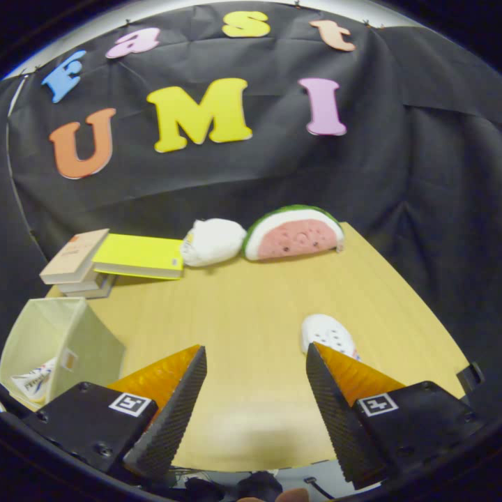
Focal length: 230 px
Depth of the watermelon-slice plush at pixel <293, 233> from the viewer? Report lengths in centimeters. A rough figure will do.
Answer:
61 cm
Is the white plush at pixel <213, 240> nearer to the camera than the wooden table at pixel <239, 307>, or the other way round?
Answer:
the wooden table
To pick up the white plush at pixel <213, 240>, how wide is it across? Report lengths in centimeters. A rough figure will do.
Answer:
18 cm
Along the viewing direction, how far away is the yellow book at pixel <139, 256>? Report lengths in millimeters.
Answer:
561 mm
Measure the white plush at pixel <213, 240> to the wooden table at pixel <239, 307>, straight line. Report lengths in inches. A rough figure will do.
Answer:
9 in
